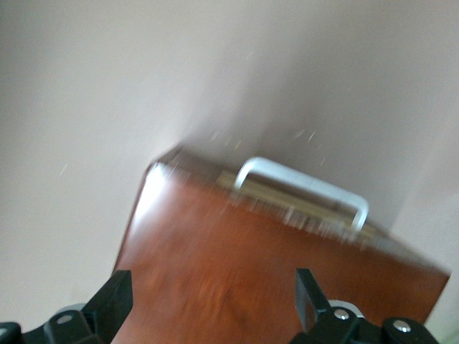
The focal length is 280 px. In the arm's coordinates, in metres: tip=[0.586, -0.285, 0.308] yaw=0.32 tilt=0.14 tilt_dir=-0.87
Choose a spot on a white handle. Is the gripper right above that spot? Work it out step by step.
White handle: pixel (257, 165)
Spot straight below the gripper: (214, 216)
Error right in the picture: about 0.049 m
Error up in the picture: about 0.036 m
Picture right, in the arm's axes = (cos(yaw), sin(yaw)) = (cos(0.32), sin(0.32)) = (0.949, 0.315)
Picture up, in the arm's axes = (-sin(yaw), cos(yaw)) = (-0.315, 0.949)
Move = error right * picture right + error up * picture up = 0.049 * (0.949, 0.315) + 0.036 * (-0.315, 0.949) = (0.035, 0.050) m
New position = tip + move = (0.586, -0.285) + (0.035, 0.050) = (0.621, -0.235) m
Length of the move = sqrt(0.035^2 + 0.050^2) = 0.061 m
Lined up (within 0.02 m)? 0.061 >= 0.02, so no
